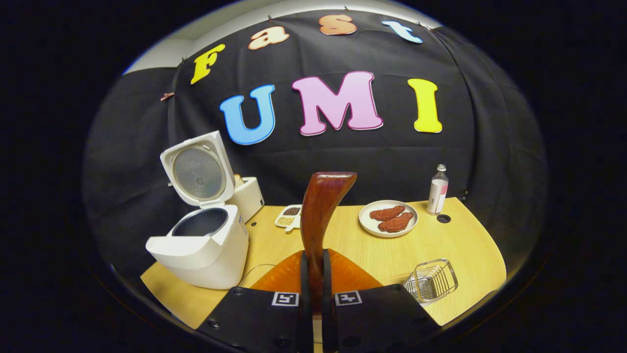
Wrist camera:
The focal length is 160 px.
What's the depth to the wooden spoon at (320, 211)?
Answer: The depth is 9.5 cm.
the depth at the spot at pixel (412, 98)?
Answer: 48.8 cm or so.
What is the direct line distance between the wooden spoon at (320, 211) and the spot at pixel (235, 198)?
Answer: They're about 55.0 cm apart.
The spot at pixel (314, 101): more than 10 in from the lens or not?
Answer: yes
